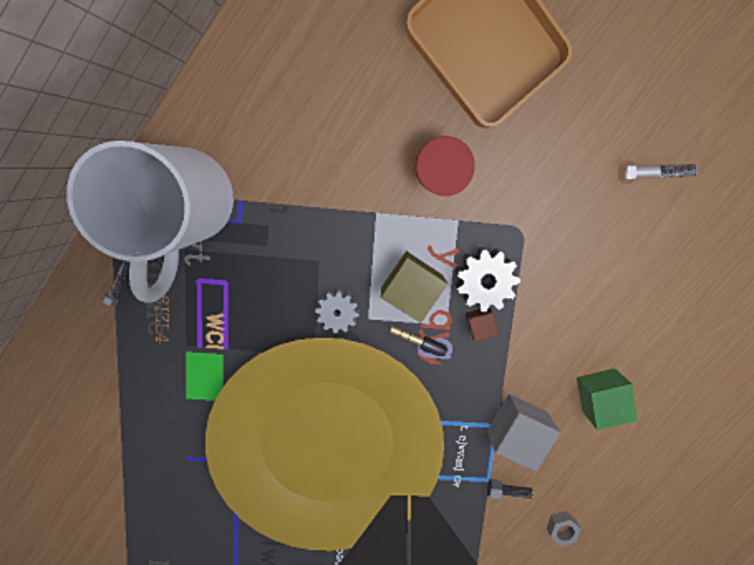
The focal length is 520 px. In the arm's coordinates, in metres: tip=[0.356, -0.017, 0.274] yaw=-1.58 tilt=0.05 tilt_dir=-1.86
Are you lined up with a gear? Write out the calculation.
Gear: at (340, 305)
Where the gripper would land: (396, 290)
Error right in the image ≈ -0.045 m
Error up in the image ≈ -0.018 m
Image right, in the arm's axes = (cos(yaw), sin(yaw)) = (cos(-1.58), sin(-1.58)) = (-0.009, -1.000)
Image up, in the arm's axes = (-sin(yaw), cos(yaw)) = (1.000, -0.009)
Move = error right × image right + error up × image up = -0.045 × (-0.009, -1.000) + (-0.018) × (1.000, -0.009) = (-0.018, 0.045) m
Target = tip + move = (0.356, -0.017) + (-0.018, 0.045) = (0.338, 0.028) m
Length of the move = √((-0.018)² + 0.045²) = 0.048 m
Lined up (within 0.02 m)? 0.048 ≥ 0.02, so no
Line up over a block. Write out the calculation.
Block: at (413, 287)
Where the gripper would land: (396, 290)
Error right in the image ≈ 0.013 m
Error up in the image ≈ 0.003 m
Image right, in the arm's axes = (cos(yaw), sin(yaw)) = (cos(-1.58), sin(-1.58)) = (-0.009, -1.000)
Image up, in the arm's axes = (-sin(yaw), cos(yaw)) = (1.000, -0.009)
Move = error right × image right + error up × image up = 0.013 × (-0.009, -1.000) + 0.003 × (1.000, -0.009) = (0.003, -0.013) m
Target = tip + move = (0.356, -0.017) + (0.003, -0.013) = (0.359, -0.030) m
Length of the move = √(0.003² + (-0.013)²) = 0.013 m
Already lined up (within 0.02 m)? 0.013 < 0.02, so yes
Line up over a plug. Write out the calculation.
Plug: at (423, 342)
Where the gripper would land: (396, 290)
Error right in the image ≈ 0.022 m
Error up in the image ≈ -0.051 m
Image right, in the arm's axes = (cos(yaw), sin(yaw)) = (cos(-1.58), sin(-1.58)) = (-0.009, -1.000)
Image up, in the arm's axes = (-sin(yaw), cos(yaw)) = (1.000, -0.009)
Move = error right × image right + error up × image up = 0.022 × (-0.009, -1.000) + (-0.051) × (1.000, -0.009) = (-0.051, -0.022) m
Target = tip + move = (0.356, -0.017) + (-0.051, -0.022) = (0.305, -0.039) m
Length of the move = √((-0.051)² + (-0.022)²) = 0.056 m
Already lined up (within 0.02 m)? 0.056 ≥ 0.02, so no
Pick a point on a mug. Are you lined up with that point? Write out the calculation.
Mug: at (148, 204)
Where the gripper would land: (396, 290)
Error right in the image ≈ -0.191 m
Error up in the image ≈ 0.060 m
Image right, in the arm's axes = (cos(yaw), sin(yaw)) = (cos(-1.58), sin(-1.58)) = (-0.009, -1.000)
Image up, in the arm's axes = (-sin(yaw), cos(yaw)) = (1.000, -0.009)
Move = error right × image right + error up × image up = -0.191 × (-0.009, -1.000) + 0.060 × (1.000, -0.009) = (0.062, 0.190) m
Target = tip + move = (0.356, -0.017) + (0.062, 0.190) = (0.418, 0.173) m
Length of the move = √(0.062² + 0.190²) = 0.200 m
Lined up (within 0.02 m)? 0.200 ≥ 0.02, so no
